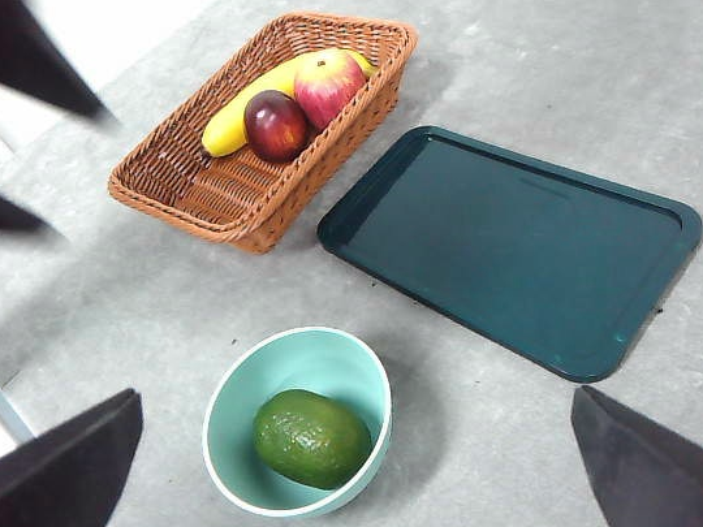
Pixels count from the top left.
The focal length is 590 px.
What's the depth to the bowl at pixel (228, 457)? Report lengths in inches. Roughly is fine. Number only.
14

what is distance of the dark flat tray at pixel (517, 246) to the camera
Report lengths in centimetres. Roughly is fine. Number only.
45

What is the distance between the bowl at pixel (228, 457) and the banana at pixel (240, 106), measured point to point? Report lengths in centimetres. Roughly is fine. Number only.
35

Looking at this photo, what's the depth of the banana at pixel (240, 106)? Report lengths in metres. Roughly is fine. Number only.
0.58

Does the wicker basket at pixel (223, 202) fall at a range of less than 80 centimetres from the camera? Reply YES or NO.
YES.

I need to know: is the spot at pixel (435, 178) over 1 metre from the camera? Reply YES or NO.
NO.

